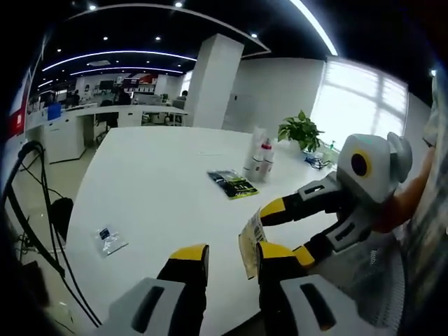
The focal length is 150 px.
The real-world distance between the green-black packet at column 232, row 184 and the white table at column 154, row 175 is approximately 24 centimetres.
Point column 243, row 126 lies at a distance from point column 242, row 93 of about 87 centimetres.
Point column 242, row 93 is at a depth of 320 centimetres.
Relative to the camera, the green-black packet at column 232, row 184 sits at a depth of 46 centimetres.
